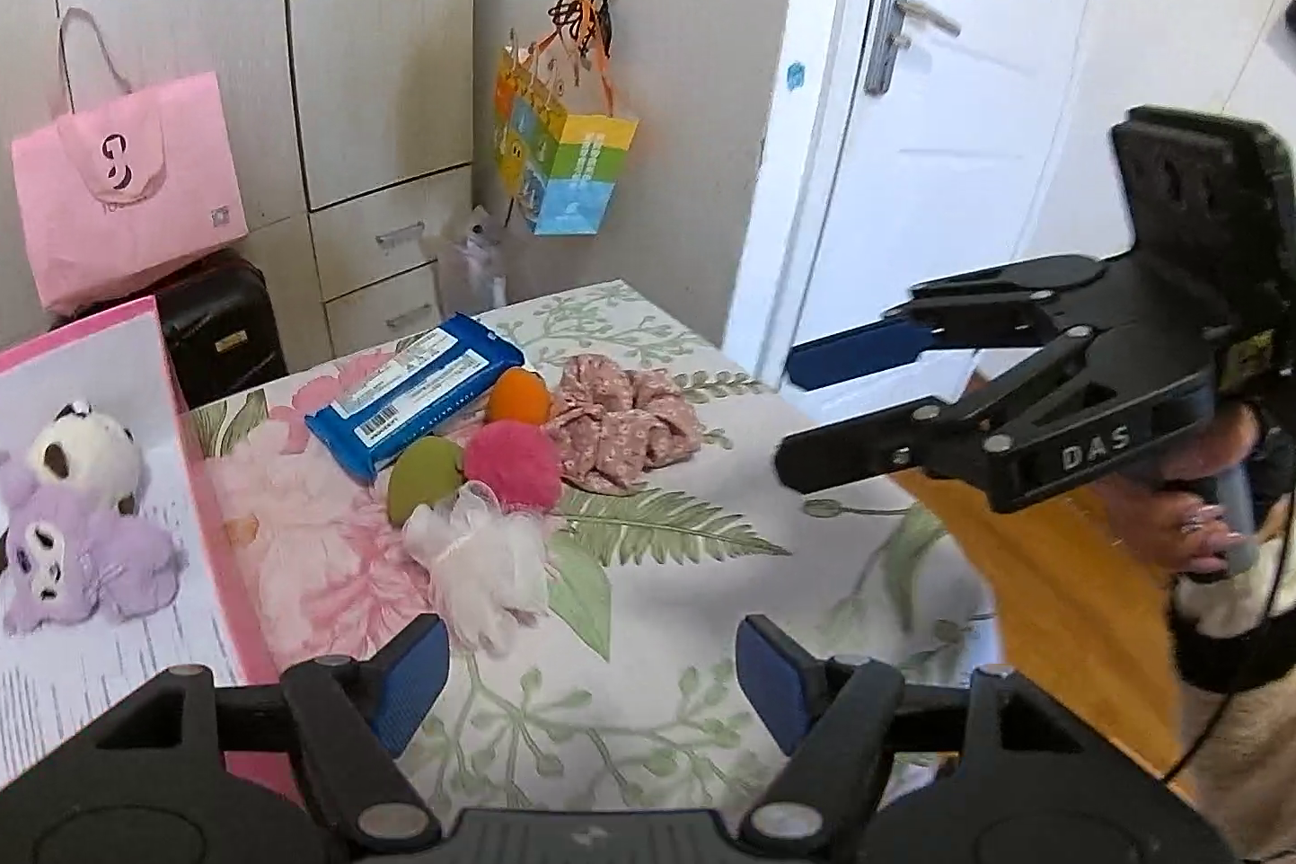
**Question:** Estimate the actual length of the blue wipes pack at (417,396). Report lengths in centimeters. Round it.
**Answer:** 13 cm.

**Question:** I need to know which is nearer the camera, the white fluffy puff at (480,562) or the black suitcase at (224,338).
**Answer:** The white fluffy puff.

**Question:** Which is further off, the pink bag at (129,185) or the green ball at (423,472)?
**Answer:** The pink bag.

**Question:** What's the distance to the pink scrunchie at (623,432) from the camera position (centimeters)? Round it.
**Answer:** 39 cm.

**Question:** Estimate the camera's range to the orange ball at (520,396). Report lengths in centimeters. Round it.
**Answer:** 40 cm.

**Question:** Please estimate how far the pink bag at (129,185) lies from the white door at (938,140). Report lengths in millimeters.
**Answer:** 1174 mm.

